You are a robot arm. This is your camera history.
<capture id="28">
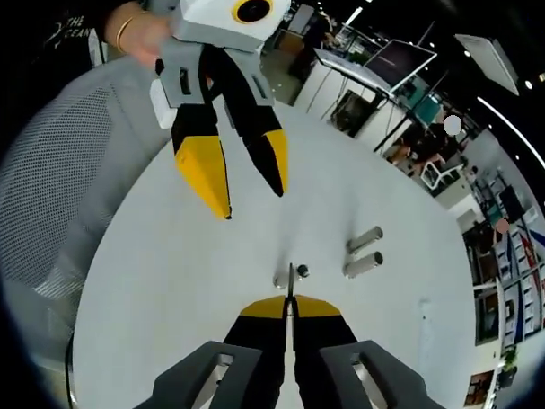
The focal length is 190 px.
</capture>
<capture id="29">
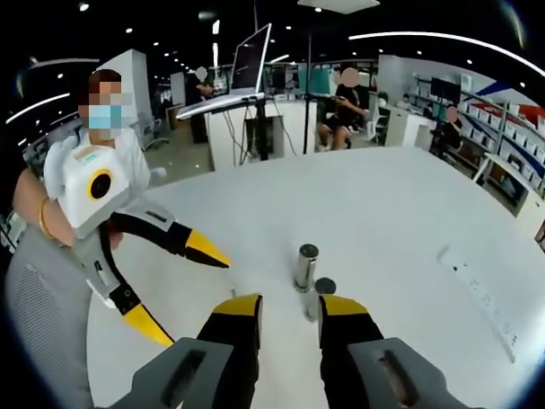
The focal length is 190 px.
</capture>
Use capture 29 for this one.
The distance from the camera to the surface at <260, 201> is 36.3 centimeters.
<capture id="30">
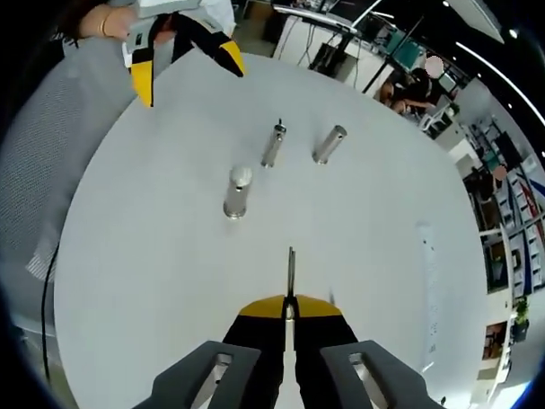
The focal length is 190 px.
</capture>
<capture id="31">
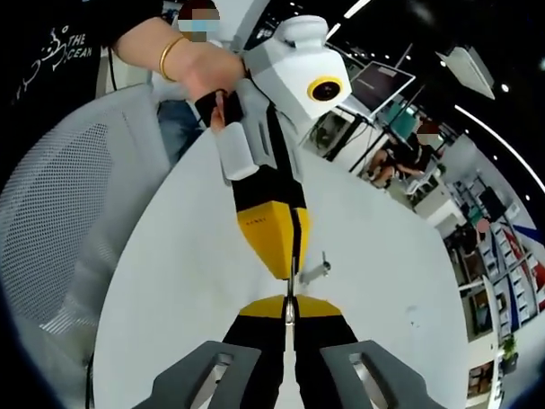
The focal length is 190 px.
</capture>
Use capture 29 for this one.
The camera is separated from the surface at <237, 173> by 46.2 centimeters.
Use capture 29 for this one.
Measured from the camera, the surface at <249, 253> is 26.1 centimeters away.
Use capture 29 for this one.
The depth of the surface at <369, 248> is 25.3 centimeters.
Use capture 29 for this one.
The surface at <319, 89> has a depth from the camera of 141.5 centimeters.
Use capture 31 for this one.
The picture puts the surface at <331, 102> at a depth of 13.3 centimeters.
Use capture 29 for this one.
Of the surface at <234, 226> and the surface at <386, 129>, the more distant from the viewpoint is the surface at <386, 129>.
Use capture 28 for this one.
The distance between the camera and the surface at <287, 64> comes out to 327.8 centimeters.
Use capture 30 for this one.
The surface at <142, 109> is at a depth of 23.8 centimeters.
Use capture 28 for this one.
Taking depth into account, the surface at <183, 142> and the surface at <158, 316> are 18.2 centimeters apart.
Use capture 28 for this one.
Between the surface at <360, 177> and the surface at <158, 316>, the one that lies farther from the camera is the surface at <360, 177>.
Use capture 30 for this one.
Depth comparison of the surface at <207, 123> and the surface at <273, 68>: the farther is the surface at <273, 68>.
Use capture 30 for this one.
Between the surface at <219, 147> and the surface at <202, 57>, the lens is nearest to the surface at <219, 147>.
